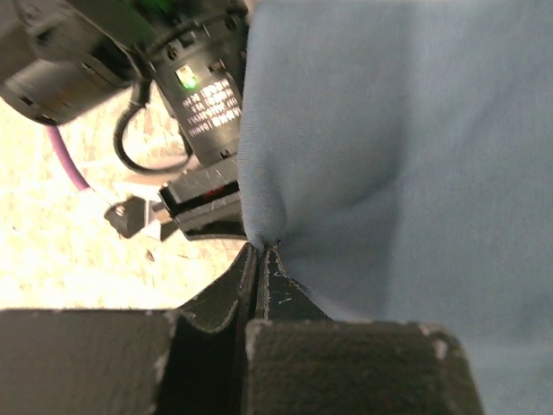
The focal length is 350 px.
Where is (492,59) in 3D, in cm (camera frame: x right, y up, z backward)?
(9.6, 6.6, -15.5)

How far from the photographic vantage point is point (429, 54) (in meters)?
0.158

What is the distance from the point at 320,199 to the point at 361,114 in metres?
0.043

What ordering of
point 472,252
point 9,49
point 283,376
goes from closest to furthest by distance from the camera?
point 283,376 → point 9,49 → point 472,252

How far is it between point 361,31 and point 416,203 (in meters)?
0.084

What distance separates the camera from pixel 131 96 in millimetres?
182

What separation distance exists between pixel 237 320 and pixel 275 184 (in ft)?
0.287

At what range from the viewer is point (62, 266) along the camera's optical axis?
343 mm

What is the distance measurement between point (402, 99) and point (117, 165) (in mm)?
240

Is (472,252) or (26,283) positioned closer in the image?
(472,252)

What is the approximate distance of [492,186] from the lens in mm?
166

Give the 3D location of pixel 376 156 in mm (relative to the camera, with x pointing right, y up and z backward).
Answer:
(47, 24, -167)

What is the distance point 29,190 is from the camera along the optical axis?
14.18 inches

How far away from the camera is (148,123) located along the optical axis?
0.283 metres

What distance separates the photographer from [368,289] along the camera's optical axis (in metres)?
0.178

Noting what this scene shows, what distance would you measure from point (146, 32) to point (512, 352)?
22.7cm

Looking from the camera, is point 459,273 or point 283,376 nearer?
point 283,376

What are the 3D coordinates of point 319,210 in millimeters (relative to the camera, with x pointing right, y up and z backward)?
(21, -1, -166)

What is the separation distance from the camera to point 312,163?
0.158 meters

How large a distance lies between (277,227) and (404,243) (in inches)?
2.67

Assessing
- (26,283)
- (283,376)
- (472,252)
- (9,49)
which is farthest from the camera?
(26,283)

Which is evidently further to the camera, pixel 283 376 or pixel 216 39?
pixel 216 39

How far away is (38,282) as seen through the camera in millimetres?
362
